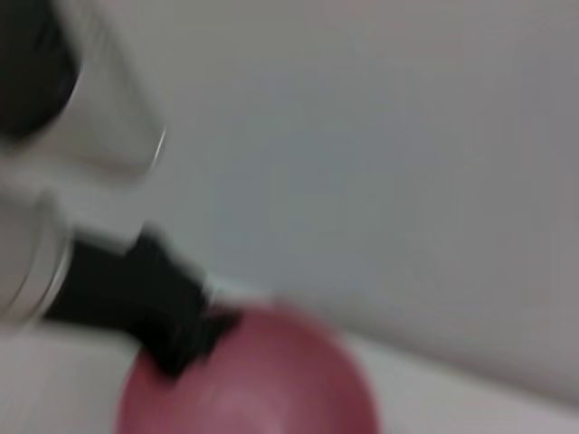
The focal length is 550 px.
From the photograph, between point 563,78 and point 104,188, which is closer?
point 563,78

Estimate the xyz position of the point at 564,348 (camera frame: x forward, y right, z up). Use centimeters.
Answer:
(45.5, 22.1, -10.7)

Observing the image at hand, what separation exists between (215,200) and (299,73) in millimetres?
165

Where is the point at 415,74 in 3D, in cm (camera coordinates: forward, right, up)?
(39.5, 8.6, 10.3)

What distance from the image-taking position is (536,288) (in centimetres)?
43.9

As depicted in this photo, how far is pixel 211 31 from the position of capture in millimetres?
449

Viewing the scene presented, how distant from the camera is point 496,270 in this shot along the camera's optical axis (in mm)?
447

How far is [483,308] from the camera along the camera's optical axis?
0.471m

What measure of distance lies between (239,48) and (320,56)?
0.071 metres

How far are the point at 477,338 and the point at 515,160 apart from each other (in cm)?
17.6

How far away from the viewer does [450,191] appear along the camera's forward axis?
42.9 cm

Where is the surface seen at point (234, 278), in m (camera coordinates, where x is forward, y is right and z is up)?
(0.583, -0.065, -0.064)

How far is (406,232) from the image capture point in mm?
465

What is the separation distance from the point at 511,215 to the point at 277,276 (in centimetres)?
23.8

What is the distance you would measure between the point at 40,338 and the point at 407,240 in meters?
0.347

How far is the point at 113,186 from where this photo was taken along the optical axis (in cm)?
59.1

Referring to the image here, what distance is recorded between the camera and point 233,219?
21.33 inches

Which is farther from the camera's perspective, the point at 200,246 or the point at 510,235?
the point at 200,246

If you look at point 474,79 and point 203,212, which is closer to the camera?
point 474,79

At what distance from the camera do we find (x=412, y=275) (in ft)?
1.593

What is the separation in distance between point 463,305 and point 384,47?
9.05 inches
